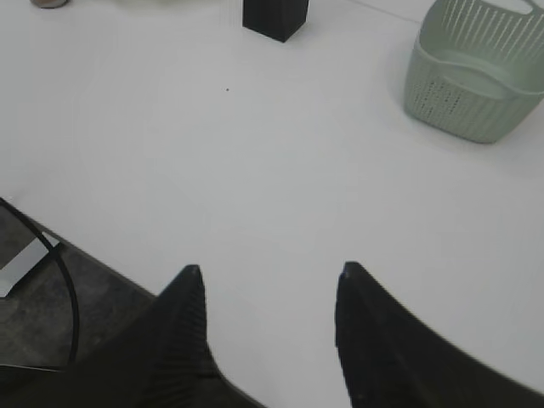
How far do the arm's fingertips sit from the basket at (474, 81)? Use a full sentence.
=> The distance separating the basket at (474, 81) from the fingertips is 0.415 metres.
